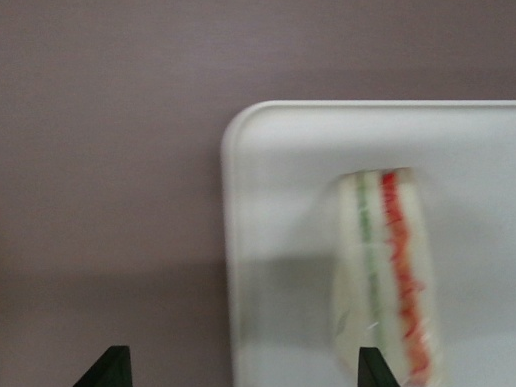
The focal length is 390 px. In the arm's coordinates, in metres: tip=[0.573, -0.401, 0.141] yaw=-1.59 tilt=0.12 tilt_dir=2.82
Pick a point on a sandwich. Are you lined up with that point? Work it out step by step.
Sandwich: pixel (389, 273)
Going straight down, the gripper lands at: (266, 246)
Error right in the image ~ 0.076 m
Error up in the image ~ 0.006 m, ignoring height (the point only appears below the landing spot because of the viewpoint)
Image right, in the arm's axes = (cos(yaw), sin(yaw)) = (cos(-1.59), sin(-1.59)) = (-0.019, -1.000)
Image up, in the arm's axes = (-sin(yaw), cos(yaw)) = (1.000, -0.019)
Move = error right * image right + error up * image up = 0.076 * (-0.019, -1.000) + 0.006 * (1.000, -0.019) = (0.005, -0.076) m
Goal = tip + move = (0.573, -0.401) + (0.005, -0.076) = (0.578, -0.477) m
Length of the move = sqrt(0.005**2 + (-0.076)**2) = 0.076 m
Lined up (within 0.02 m)? 0.076 >= 0.02, so no
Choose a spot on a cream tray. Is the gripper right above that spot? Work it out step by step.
Cream tray: pixel (514, 163)
Going straight down, the gripper lands at: (266, 246)
Error right in the image ~ 0.177 m
Error up in the image ~ 0.061 m
Image right, in the arm's axes = (cos(yaw), sin(yaw)) = (cos(-1.59), sin(-1.59)) = (-0.019, -1.000)
Image up, in the arm's axes = (-sin(yaw), cos(yaw)) = (1.000, -0.019)
Move = error right * image right + error up * image up = 0.177 * (-0.019, -1.000) + 0.061 * (1.000, -0.019) = (0.058, -0.178) m
Goal = tip + move = (0.573, -0.401) + (0.058, -0.178) = (0.631, -0.579) m
Length of the move = sqrt(0.058**2 + (-0.178)**2) = 0.187 m
Lined up (within 0.02 m)? 0.187 >= 0.02, so no
